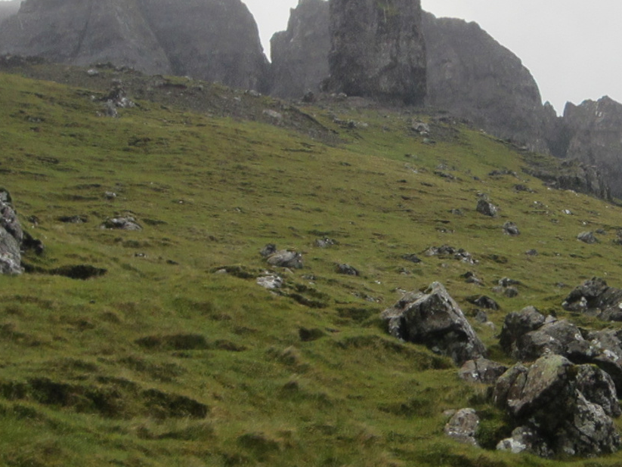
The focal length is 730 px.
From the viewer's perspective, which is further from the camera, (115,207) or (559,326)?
(115,207)

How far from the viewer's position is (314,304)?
42.3 metres

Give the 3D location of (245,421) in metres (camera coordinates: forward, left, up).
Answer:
(26.82, 2.29, -6.76)

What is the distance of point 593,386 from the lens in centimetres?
2942

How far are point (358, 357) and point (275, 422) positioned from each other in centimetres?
845

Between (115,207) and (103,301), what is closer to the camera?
(103,301)

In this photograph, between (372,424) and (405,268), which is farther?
(405,268)

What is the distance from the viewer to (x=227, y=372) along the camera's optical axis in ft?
102

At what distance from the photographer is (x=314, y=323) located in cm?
3795

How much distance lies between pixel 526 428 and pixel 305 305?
1704 cm

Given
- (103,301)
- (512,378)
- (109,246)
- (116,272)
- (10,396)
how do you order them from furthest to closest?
(109,246) → (116,272) → (103,301) → (512,378) → (10,396)

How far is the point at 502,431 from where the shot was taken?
90.3 ft

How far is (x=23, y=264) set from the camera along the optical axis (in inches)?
1585

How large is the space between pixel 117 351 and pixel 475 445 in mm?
14675

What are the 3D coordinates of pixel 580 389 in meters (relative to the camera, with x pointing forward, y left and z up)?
(28.34, -10.77, -6.27)

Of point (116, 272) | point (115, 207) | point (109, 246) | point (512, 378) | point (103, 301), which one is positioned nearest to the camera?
point (512, 378)

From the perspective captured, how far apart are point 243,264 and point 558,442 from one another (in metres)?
27.0

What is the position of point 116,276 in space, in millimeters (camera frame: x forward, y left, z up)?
(41073, 10451, -2359)

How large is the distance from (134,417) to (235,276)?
63.8 feet

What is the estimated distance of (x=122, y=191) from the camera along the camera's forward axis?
79.9 meters

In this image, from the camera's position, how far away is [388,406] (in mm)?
30216

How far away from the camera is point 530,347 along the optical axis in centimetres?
3584

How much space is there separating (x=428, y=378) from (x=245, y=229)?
3873 centimetres
